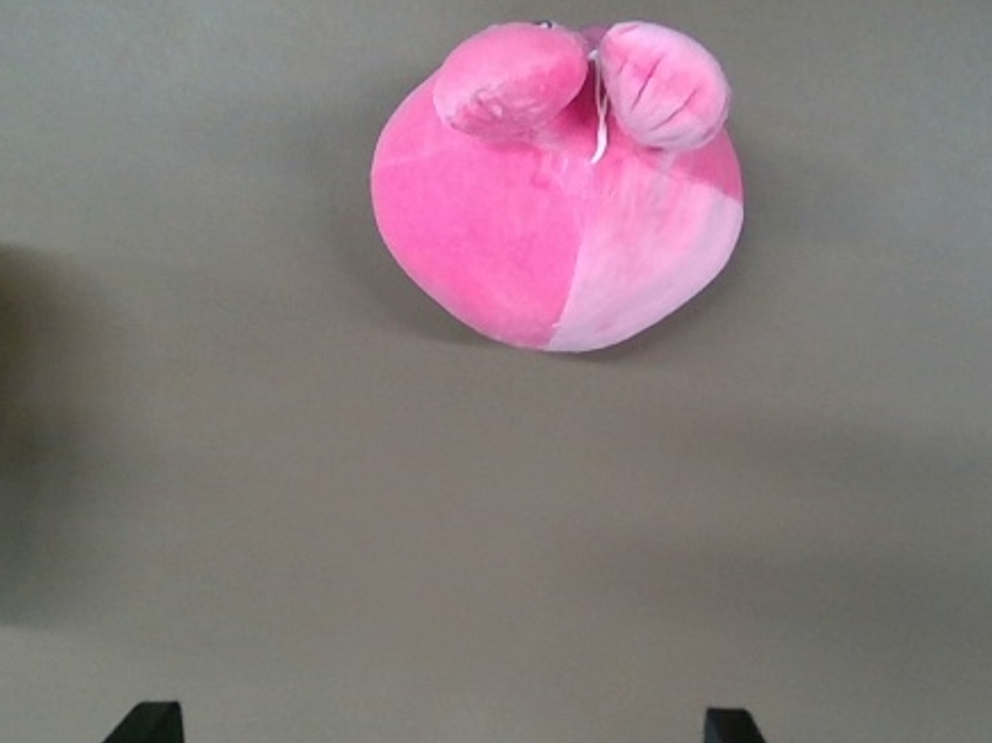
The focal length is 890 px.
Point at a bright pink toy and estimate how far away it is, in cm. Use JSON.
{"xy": [559, 190], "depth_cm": 37.1}
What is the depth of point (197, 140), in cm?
51.2
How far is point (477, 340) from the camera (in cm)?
53.4
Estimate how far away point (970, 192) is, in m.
0.502
